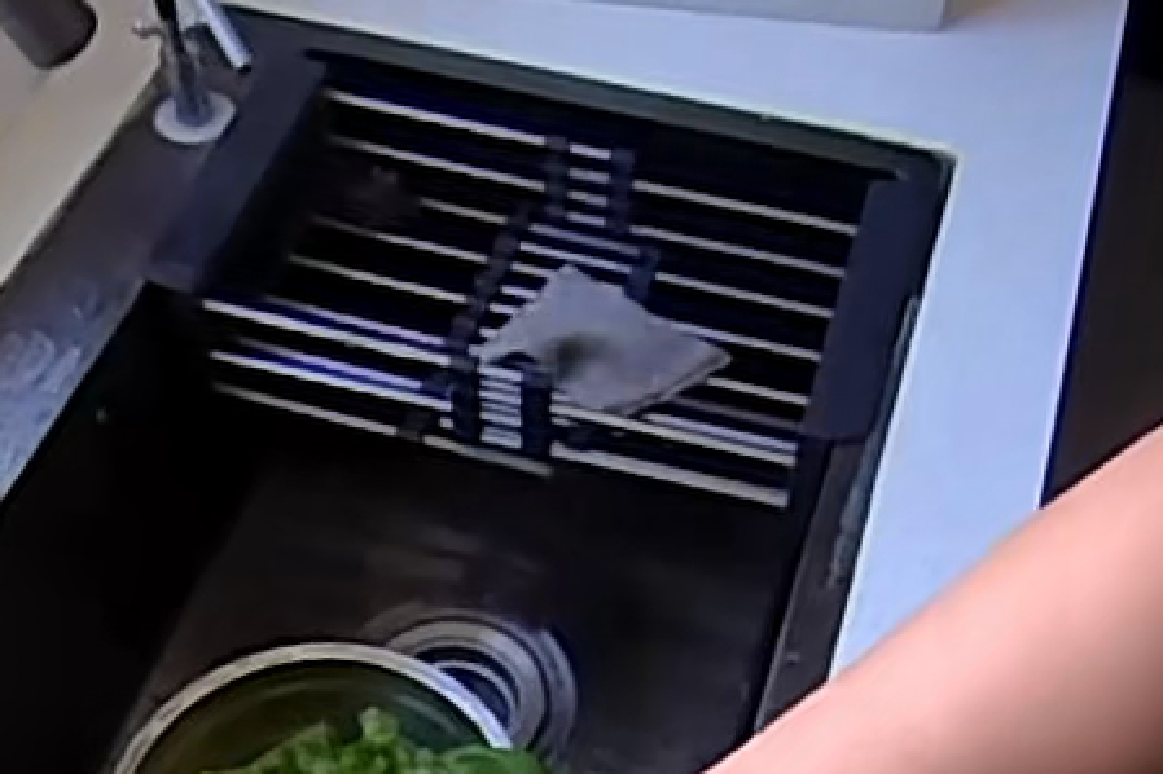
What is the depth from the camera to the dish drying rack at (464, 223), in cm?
88.1
